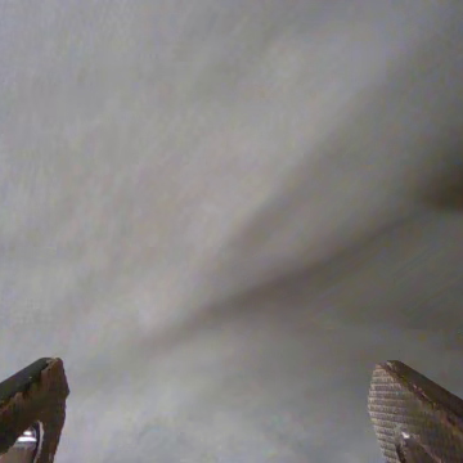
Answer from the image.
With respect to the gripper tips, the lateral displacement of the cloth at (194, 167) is one centimetre left.
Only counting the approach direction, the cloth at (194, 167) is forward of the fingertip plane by nine centimetres.
